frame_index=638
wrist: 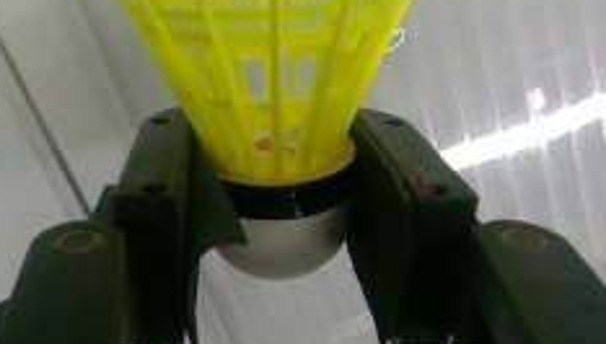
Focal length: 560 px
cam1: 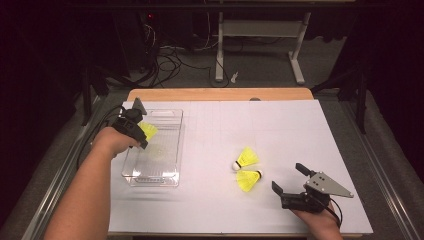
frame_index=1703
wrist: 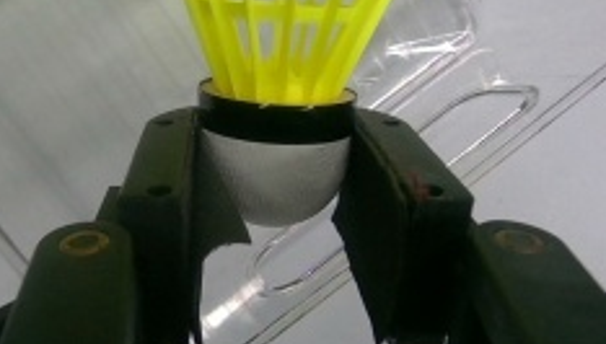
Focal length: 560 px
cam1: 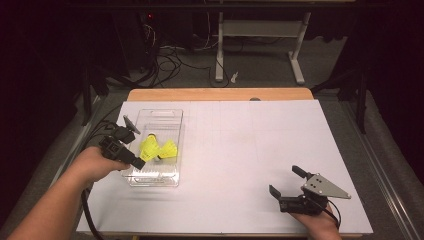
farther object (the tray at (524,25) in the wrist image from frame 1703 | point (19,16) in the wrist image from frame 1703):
the tray at (524,25) in the wrist image from frame 1703
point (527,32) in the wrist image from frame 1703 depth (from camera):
0.221m
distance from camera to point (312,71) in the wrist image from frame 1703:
0.096m
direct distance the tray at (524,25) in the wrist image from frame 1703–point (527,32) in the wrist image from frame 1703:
0.003m
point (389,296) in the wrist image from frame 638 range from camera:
0.090m
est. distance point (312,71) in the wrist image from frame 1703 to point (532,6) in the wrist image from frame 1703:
0.156m
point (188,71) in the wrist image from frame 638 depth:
0.083m
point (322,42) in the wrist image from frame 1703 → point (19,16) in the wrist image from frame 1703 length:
0.116m
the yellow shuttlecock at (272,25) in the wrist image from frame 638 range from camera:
0.076m
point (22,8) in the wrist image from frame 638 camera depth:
0.141m
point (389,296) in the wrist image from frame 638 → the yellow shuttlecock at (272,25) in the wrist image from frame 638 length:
0.045m
